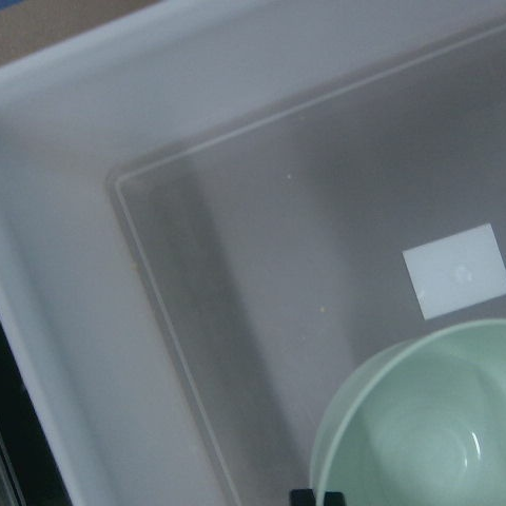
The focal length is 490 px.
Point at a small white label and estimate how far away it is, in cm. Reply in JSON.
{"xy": [444, 290], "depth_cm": 24.0}
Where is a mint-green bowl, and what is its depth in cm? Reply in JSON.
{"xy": [488, 411], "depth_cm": 21.0}
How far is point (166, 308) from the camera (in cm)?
24.4
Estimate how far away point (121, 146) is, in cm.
23.9
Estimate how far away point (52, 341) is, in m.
0.181
